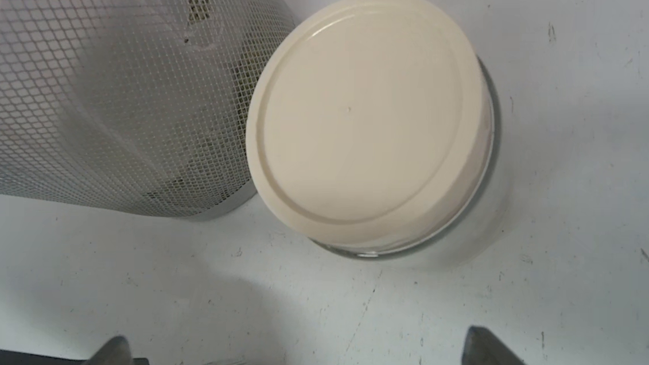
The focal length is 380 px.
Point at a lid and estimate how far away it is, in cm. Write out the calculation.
Pixel: (368, 132)
Edges: (334, 3), (399, 244)
Apparent size = sqrt((399 - 334)**2 + (244 - 3)**2) = 250 px
True size ~ 8.0 cm
Depth = focal length * true size / apparent size = 380 * 8.0 / 250 = 12.2 cm
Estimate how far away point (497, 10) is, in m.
0.225
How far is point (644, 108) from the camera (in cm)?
17.7
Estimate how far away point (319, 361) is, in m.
0.213
